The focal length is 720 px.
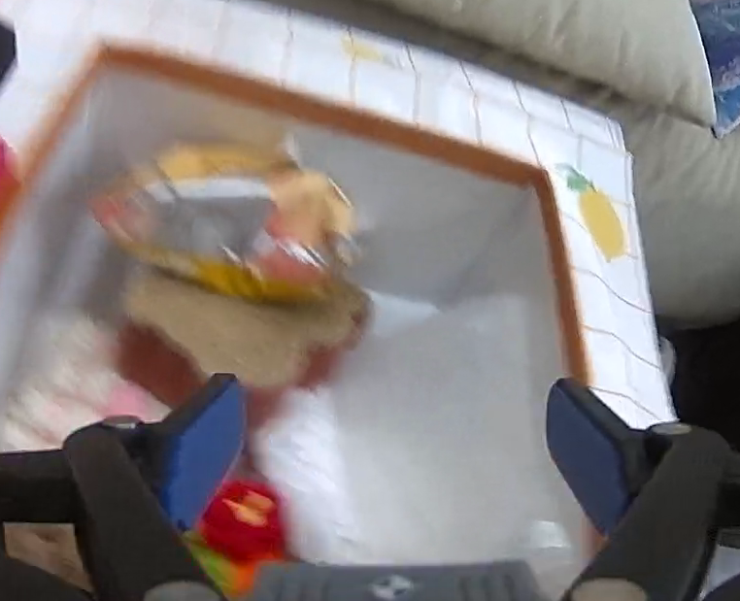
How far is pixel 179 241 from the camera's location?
0.278 metres

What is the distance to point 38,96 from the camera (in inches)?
15.72

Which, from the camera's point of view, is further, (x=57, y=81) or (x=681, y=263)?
(x=681, y=263)

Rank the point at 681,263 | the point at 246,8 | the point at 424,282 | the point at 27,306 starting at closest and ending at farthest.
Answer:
the point at 27,306 → the point at 424,282 → the point at 246,8 → the point at 681,263

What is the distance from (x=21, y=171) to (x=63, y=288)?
9.7 centimetres

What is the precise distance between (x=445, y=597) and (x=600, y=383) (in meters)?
0.392

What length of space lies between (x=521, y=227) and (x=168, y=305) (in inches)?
6.37

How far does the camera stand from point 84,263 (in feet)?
1.088

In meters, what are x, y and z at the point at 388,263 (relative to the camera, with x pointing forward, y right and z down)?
(0.376, 0.010, -0.019)

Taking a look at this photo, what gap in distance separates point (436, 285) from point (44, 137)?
219 millimetres

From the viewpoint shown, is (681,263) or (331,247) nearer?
(331,247)

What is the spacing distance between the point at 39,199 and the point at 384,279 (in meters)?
0.189

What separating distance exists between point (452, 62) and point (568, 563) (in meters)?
0.440

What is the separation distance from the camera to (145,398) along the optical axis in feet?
0.916

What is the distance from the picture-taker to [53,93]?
0.406m

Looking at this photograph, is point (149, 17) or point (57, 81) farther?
point (149, 17)

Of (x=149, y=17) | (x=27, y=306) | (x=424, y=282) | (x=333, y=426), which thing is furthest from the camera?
(x=149, y=17)

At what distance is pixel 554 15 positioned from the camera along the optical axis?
0.551 meters

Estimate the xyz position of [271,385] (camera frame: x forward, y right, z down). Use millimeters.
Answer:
(274, -37, 33)

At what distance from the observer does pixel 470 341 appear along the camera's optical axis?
1.028ft

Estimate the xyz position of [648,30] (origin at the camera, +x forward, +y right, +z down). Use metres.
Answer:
(0.575, 0.245, -0.233)

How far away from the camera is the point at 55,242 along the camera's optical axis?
29.0 cm

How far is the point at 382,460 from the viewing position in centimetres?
29.1
